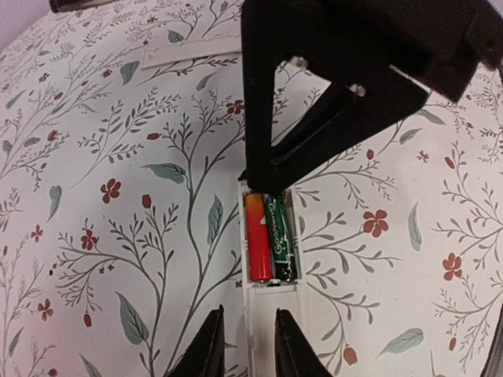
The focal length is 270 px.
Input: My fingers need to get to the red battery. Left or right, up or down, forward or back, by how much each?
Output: 0.2 inches to the right, then 0.3 inches up, then 1.3 inches forward
